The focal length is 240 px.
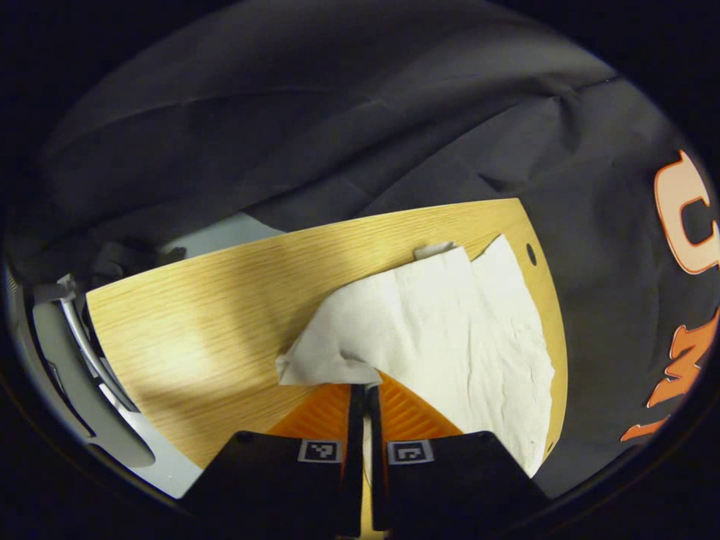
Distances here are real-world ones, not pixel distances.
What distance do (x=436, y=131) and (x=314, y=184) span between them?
0.381 metres

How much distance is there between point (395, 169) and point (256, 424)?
23.80 inches

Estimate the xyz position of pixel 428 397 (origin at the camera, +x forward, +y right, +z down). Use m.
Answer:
(0.151, 0.051, 0.108)

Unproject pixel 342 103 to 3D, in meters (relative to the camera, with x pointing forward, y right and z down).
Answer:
(0.333, -0.033, -0.341)

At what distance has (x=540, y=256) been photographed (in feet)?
1.582

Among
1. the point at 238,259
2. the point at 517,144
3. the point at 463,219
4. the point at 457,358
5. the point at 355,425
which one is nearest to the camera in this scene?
the point at 355,425

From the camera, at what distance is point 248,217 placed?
780 millimetres

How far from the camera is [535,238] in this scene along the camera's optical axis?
502mm

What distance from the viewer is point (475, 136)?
392 millimetres

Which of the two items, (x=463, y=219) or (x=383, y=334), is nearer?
(x=383, y=334)

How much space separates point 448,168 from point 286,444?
0.557 meters

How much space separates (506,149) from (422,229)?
1.346 ft

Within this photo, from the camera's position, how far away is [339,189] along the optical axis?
66.7cm

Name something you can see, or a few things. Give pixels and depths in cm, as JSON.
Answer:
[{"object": "trousers", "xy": [439, 330], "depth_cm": 17.9}]

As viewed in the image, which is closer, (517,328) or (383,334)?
(383,334)

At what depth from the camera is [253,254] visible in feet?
0.382

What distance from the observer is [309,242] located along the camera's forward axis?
136 mm

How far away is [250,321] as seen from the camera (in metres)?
0.108
